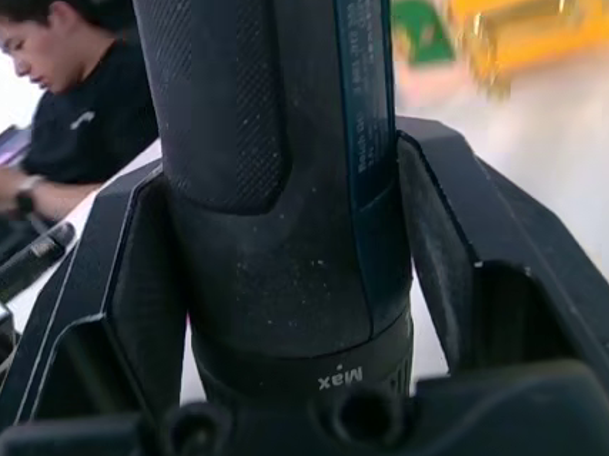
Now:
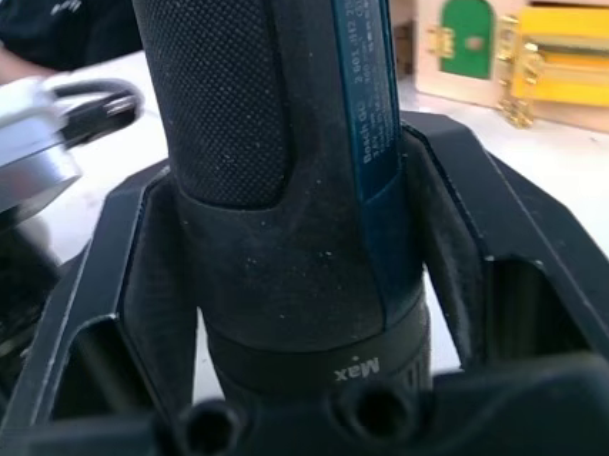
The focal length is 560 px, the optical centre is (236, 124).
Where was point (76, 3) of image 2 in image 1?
[90, 114]
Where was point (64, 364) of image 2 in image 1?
on the gripper
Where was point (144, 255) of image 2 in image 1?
on the gripper
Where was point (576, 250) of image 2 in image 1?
on the gripper
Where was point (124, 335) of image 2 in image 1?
on the gripper
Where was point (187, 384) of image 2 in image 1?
on the gripper
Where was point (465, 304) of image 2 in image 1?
on the gripper
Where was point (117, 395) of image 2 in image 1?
on the gripper
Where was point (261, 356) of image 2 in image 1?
on the gripper
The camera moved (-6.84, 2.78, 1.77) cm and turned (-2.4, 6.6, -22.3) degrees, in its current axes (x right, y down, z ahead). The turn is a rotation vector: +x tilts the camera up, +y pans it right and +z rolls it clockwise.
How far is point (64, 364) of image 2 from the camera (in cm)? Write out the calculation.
In image 1: it moves with the camera, so can't triangulate
Depth by eye ≈ 5.8 cm
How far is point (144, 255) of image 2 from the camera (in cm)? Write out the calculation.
In image 1: it moves with the camera, so can't triangulate
Depth by eye ≈ 7.1 cm
